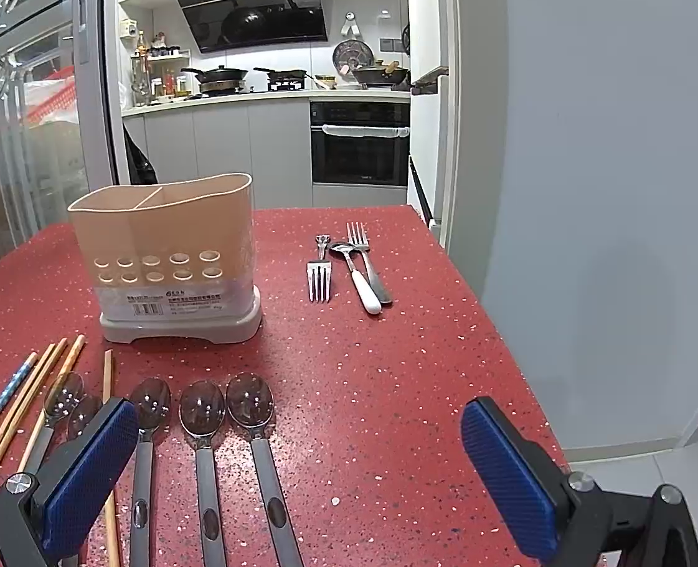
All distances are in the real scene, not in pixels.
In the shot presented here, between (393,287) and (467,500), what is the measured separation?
26.2cm

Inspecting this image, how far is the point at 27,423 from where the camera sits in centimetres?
20.5

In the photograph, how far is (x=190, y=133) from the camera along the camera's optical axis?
6.537 ft

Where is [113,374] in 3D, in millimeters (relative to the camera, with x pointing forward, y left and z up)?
(269, 194, -77)

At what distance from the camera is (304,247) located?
0.516 metres

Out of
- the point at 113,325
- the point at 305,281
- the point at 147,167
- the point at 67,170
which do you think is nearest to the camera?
the point at 113,325

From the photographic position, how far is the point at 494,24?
0.409 metres

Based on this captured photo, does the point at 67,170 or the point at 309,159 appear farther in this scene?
the point at 309,159

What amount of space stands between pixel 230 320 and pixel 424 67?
2.743 ft

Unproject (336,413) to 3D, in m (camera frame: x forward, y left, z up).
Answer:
(0.255, 0.007, -0.090)

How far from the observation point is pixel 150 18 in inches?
77.79

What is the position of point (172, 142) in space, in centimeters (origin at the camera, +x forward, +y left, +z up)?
(202.0, 103.5, 86.5)

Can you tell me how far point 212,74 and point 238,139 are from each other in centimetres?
50.5

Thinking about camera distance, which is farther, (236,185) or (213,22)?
(213,22)

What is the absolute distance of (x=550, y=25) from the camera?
0.393 meters

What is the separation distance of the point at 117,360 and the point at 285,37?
246.3cm

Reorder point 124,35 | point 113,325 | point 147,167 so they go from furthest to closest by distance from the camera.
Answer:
point 124,35, point 147,167, point 113,325

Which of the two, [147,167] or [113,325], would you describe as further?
[147,167]

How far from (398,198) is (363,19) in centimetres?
121.8

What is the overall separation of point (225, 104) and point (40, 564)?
7.326ft

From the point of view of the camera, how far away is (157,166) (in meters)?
2.099

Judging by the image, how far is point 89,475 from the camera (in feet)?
0.220

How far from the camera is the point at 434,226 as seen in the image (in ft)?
2.306
